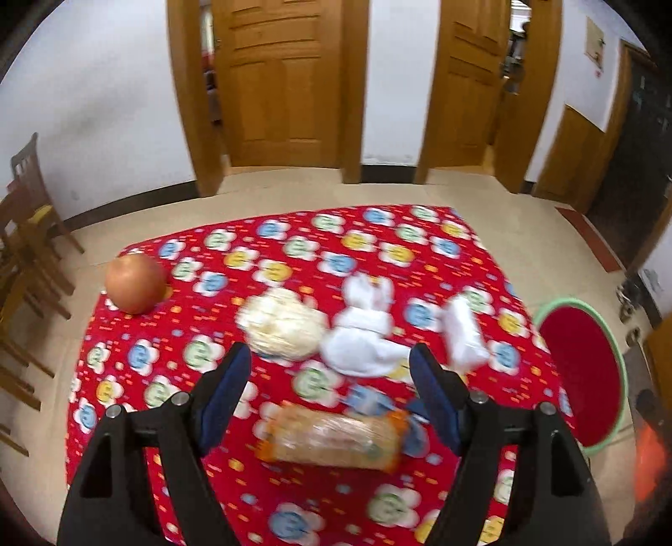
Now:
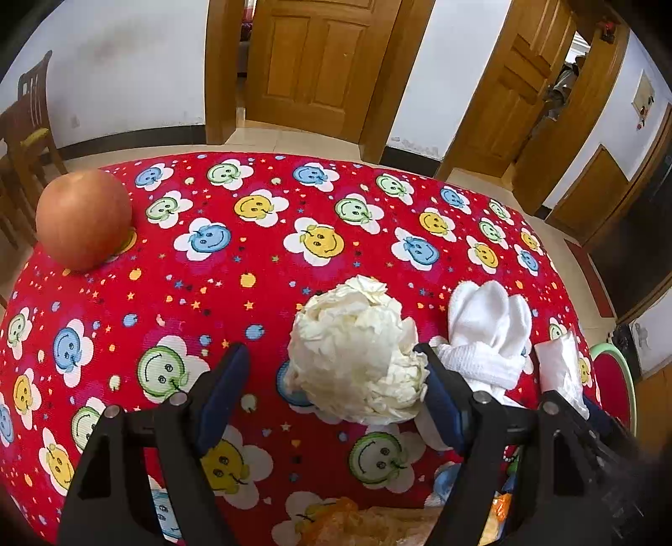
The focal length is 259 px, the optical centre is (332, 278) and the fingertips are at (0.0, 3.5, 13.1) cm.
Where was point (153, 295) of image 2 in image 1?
[187, 317]
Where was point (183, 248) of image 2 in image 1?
[200, 290]
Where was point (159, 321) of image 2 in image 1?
[193, 330]
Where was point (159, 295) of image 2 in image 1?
[191, 317]
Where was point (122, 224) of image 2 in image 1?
[160, 283]
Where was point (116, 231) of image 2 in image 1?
[158, 287]
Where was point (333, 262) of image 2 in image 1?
[282, 282]
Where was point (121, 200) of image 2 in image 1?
[156, 268]
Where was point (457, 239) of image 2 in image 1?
[374, 248]
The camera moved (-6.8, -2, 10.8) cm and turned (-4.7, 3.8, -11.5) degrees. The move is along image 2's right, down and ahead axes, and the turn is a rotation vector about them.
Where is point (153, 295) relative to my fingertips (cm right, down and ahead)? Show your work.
In image 1: (187, 317)
Lens distortion: large, but it has little effect on this depth
Corrected for the turn = (187, 317) rotated by (4.7, -3.8, 11.5) degrees = (161, 264)
Shift in y = 264 - 295 = -31 px
Pixels from centre = 264 - 278 = -14 px
Depth = (focal length * move down - pixels from centre * move ahead) / shift = (259 * (-2) - (-14) * 10.8) / (-31) = (-518 - (-151.2)) / (-31) = -366.8 / (-31) = 11.8 cm
Right of the camera ~ -10.0 cm
Down from the camera ~ 0.9 cm
From the fingertips = (right, down, depth) - fingertips = (-10.0, 0.9, 11.8) - (0.0, 3.5, 13.1) = (-10.0, -2.6, -1.3) cm
Between the fingers? no
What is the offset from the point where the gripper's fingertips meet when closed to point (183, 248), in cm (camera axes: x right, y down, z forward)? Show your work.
In image 1: (200, 290)
Lens distortion: too large to triangulate
Depth ~ 14.2 cm
Right of the camera ~ -9.4 cm
Down from the camera ~ -1.9 cm
From the fingertips = (right, down, depth) - fingertips = (-9.4, -1.9, 14.2) - (0.0, 3.5, 13.1) = (-9.4, -5.4, 1.1) cm
Between the fingers? no
